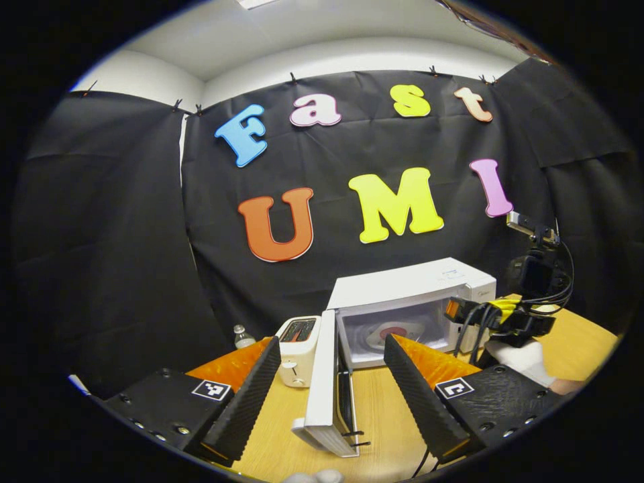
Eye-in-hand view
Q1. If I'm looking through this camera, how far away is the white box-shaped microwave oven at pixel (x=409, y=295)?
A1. The estimated depth of the white box-shaped microwave oven at pixel (x=409, y=295) from the camera is 40.5 centimetres.

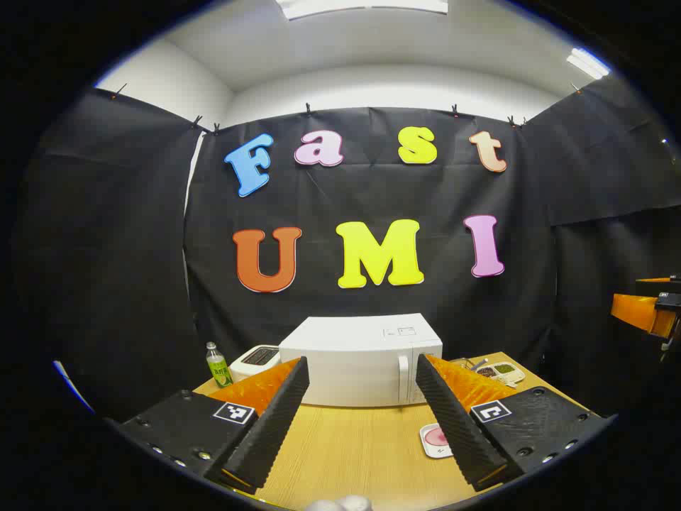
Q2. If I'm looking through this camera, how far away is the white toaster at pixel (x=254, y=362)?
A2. The estimated depth of the white toaster at pixel (x=254, y=362) from the camera is 53.8 centimetres.

